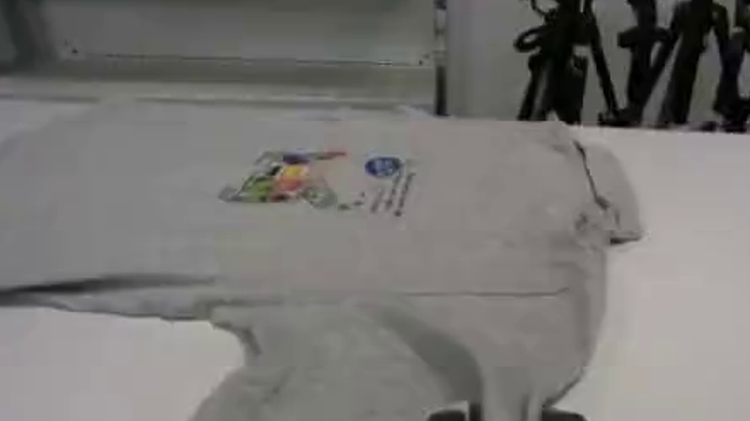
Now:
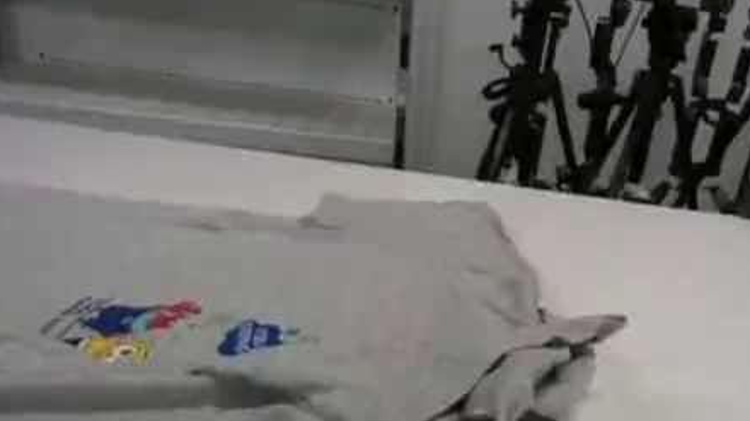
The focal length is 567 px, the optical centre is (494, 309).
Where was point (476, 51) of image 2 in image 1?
[508, 0]
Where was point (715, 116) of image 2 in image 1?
out of view
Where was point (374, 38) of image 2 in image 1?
out of view
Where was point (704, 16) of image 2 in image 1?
out of view
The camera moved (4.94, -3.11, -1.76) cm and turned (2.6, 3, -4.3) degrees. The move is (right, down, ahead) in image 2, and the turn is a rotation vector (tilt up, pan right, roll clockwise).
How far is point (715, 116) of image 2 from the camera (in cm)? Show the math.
Same point in image 1: out of view, so can't triangulate
Depth ≈ 137.3 cm
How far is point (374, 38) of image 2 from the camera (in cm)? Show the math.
Same point in image 1: out of view, so can't triangulate
Depth ≈ 130.2 cm
